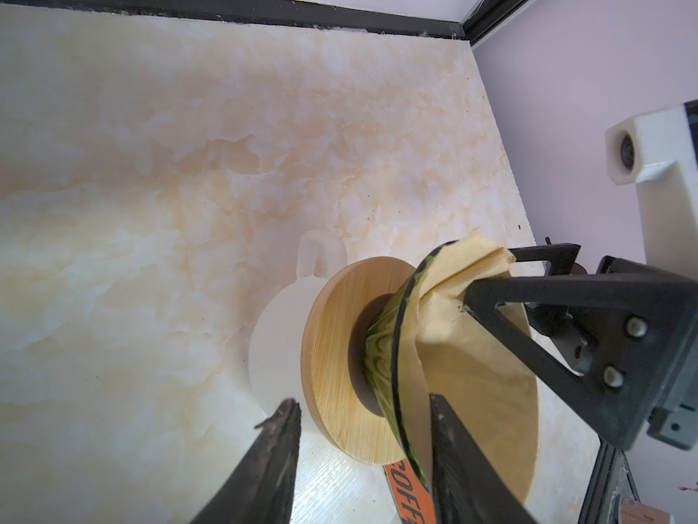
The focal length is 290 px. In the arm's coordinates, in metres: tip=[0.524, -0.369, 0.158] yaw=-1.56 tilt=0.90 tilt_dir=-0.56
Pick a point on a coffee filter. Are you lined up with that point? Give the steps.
Coffee filter: at (476, 381)
Spot straight below the gripper: (245, 371)
Offset right in the image ≈ 0.081 m
Offset up in the image ≈ 0.002 m
Image right, in the arm's axes = (cos(yaw), sin(yaw)) = (cos(-1.56), sin(-1.56)) = (0.011, -1.000)
Image up, in the arm's axes = (-sin(yaw), cos(yaw)) = (1.000, 0.011)
Move = offset right * image right + offset up * image up = 0.081 * (0.011, -1.000) + 0.002 * (1.000, 0.011) = (0.003, -0.081) m
Goal = tip + move = (0.524, -0.369) + (0.003, -0.081) = (0.527, -0.450) m
Distance to move = sqrt(0.003^2 + (-0.081)^2) = 0.081 m
Lined up (within 0.02 m)? 0.081 >= 0.02, so no
